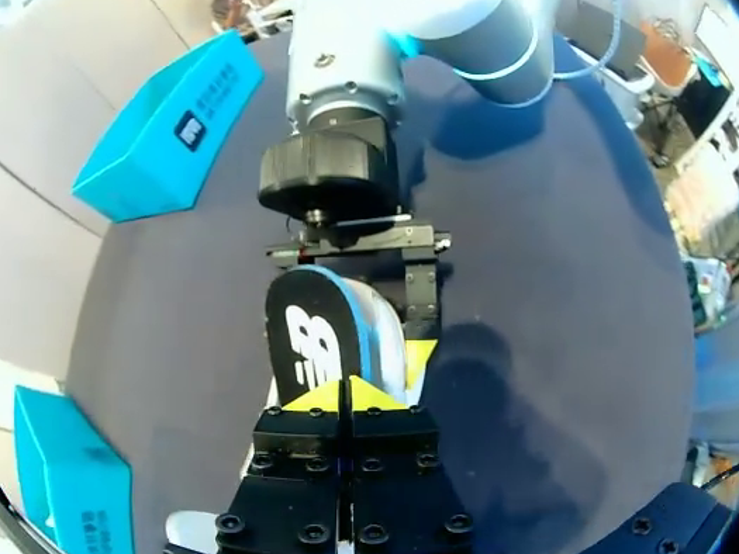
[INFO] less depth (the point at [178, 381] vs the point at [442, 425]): The point at [442, 425]
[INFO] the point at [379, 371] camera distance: 14.4cm
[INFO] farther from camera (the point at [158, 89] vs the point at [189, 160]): The point at [158, 89]
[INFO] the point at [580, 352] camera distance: 19.9cm
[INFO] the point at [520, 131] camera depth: 29.2cm
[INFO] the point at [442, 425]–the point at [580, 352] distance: 13.1cm
